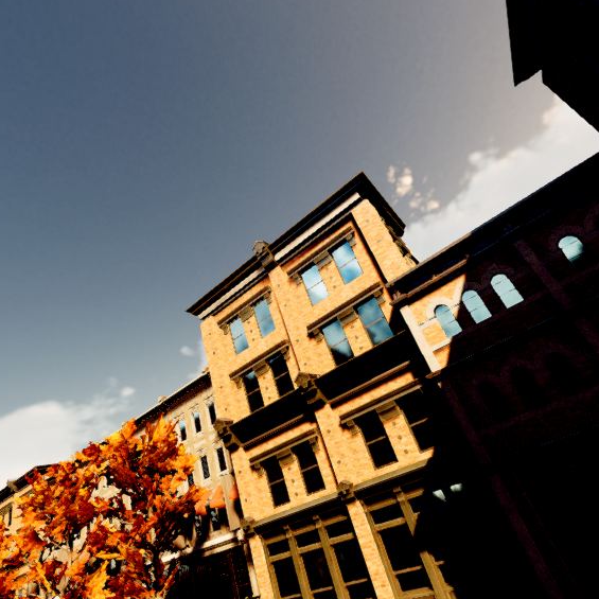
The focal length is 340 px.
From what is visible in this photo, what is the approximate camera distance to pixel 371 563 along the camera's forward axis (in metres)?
10.8

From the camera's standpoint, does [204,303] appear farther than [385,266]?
Yes

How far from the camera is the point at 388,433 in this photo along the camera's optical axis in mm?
11841

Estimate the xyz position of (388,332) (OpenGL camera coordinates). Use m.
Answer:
(3.44, -1.28, -12.88)

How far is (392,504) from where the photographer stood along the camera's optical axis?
11.1 meters

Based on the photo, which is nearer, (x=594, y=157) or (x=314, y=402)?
(x=594, y=157)

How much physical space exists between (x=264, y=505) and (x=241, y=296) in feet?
31.9

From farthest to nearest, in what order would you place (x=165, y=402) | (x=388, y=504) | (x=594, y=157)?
(x=165, y=402), (x=388, y=504), (x=594, y=157)

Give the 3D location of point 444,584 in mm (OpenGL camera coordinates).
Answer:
(4392, -8621, -9780)

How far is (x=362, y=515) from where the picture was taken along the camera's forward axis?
1136 cm

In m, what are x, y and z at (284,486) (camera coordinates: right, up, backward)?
(-0.60, -7.79, -13.92)

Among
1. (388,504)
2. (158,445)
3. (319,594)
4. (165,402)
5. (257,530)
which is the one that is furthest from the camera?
(165,402)

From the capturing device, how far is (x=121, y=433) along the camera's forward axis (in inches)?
566

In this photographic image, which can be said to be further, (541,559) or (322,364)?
(322,364)

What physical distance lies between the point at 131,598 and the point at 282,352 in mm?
11220

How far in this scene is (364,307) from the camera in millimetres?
13752

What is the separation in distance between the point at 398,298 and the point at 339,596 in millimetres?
10483

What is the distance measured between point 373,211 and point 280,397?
8962 mm

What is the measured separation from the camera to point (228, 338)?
1769cm

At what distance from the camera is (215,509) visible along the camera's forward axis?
20.8m

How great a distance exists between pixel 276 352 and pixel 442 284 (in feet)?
25.4

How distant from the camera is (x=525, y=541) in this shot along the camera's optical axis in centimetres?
831

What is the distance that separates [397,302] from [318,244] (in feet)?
17.8
